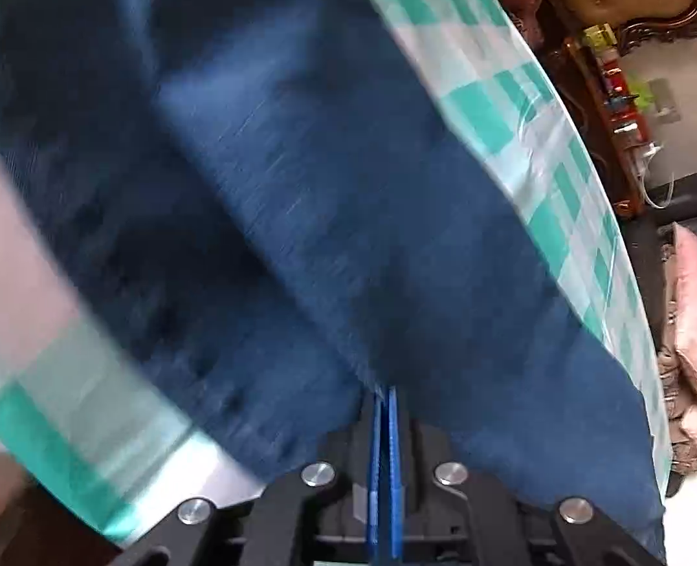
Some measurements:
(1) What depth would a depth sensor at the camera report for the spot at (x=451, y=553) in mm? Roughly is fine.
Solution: Somewhere near 61 millimeters.
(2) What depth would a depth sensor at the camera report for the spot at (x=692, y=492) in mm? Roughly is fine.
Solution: Somewhere near 878 millimeters.
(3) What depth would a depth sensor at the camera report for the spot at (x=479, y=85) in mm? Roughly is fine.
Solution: Somewhere near 288 millimeters.
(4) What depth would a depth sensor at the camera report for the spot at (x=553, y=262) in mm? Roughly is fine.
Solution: Somewhere near 299 millimeters.
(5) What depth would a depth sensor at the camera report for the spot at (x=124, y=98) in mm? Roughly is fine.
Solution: Somewhere near 117 millimeters.
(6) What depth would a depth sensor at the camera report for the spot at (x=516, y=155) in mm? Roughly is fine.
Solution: Somewhere near 299 millimeters.
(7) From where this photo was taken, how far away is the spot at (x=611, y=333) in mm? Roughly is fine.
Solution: It's 386 millimeters away.
